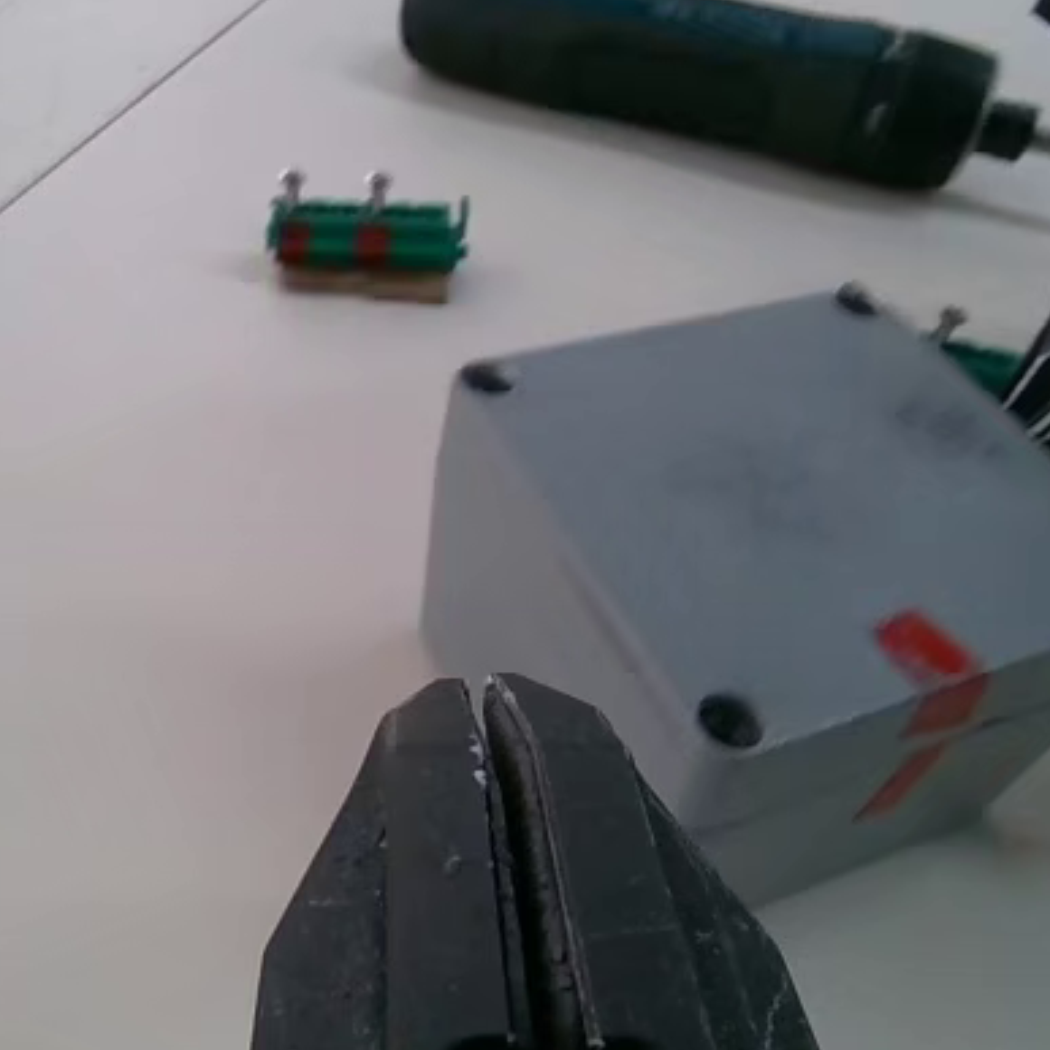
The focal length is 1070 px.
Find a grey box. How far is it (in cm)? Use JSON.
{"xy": [769, 519], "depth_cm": 14.3}
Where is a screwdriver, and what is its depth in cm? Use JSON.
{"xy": [853, 99], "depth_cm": 28.7}
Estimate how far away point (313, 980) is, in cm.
6.2
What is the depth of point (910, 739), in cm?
13.5
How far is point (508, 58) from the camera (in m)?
0.316
